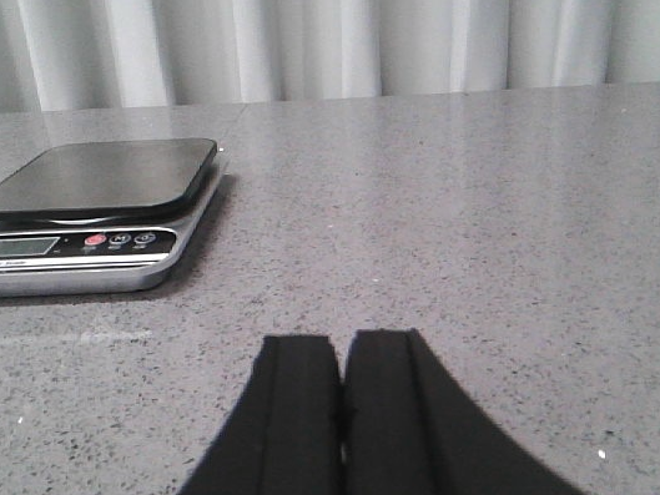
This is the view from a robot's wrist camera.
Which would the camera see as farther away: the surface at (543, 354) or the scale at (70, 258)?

the scale at (70, 258)

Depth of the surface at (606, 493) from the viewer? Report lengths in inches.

about 8.3 in

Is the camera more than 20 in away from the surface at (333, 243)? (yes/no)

no

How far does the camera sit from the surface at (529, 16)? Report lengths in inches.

about 29.0 in

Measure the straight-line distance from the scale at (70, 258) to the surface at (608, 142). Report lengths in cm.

about 45.3 cm

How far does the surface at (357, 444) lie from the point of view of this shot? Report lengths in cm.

about 8.1 cm

